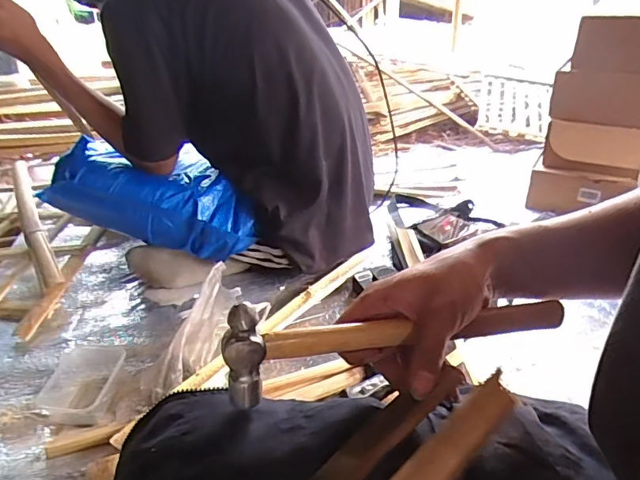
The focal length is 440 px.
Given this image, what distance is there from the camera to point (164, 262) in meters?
0.814

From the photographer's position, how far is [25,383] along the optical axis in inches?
24.86

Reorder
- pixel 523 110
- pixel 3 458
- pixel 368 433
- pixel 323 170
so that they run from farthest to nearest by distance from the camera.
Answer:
pixel 523 110, pixel 323 170, pixel 3 458, pixel 368 433

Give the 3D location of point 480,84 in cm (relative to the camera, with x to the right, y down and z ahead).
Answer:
(58.9, -57.5, 163.5)

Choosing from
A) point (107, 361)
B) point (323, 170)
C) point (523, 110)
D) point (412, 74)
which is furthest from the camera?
point (412, 74)

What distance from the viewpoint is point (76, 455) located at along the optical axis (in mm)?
525

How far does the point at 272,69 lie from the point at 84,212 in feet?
1.309

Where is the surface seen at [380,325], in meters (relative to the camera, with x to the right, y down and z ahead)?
(0.045, 0.064, 0.329)

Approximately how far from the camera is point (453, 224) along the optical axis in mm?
926

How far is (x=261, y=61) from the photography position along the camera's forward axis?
732 millimetres

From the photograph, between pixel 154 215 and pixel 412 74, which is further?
pixel 412 74

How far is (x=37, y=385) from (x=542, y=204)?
3.327 ft

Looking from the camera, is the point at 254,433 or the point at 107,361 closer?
the point at 254,433

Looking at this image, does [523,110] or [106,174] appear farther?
[523,110]

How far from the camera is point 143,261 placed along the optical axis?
0.815 m

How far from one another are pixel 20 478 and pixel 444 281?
528mm

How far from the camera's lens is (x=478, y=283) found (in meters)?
0.322

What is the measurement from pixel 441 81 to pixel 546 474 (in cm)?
163.1

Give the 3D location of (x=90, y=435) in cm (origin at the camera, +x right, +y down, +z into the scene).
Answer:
(-28.2, 24.0, 54.4)

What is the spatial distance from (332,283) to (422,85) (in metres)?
1.224

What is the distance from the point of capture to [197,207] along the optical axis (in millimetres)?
749

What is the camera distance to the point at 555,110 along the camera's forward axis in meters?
0.926

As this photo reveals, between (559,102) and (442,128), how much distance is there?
70.3cm
